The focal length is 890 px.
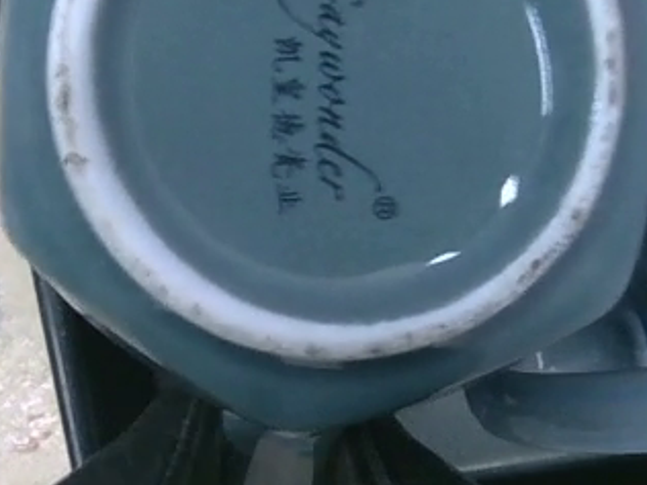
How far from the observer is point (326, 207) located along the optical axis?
86 millimetres

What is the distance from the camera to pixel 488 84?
0.087 metres

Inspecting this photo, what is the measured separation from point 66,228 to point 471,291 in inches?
1.52

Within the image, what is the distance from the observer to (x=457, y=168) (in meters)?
0.088

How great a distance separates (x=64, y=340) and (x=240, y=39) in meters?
0.099

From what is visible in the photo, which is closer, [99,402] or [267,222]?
[267,222]

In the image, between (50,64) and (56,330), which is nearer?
(50,64)

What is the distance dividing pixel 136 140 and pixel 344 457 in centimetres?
5.1

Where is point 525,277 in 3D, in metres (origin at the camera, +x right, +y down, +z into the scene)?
(0.019, 0.003, 0.085)

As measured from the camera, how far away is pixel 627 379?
132 millimetres

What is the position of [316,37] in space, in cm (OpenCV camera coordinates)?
(-0.1, -1.9, 8.6)

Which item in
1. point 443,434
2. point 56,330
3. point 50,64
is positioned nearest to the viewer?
point 50,64

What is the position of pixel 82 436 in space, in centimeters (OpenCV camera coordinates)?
(-4.7, 3.8, 16.9)

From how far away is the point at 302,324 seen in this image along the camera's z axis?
8.3 centimetres

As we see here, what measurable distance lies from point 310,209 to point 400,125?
0.012 meters

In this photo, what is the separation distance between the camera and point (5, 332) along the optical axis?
0.189 m

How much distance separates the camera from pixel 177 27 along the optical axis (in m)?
0.083

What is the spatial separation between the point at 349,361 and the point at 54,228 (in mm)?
31

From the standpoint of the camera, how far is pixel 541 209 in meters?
0.087

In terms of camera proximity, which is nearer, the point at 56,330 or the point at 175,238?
the point at 175,238

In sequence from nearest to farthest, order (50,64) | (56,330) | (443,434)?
(50,64)
(56,330)
(443,434)

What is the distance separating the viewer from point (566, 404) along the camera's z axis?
132 millimetres

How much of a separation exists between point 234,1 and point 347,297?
1.18 inches
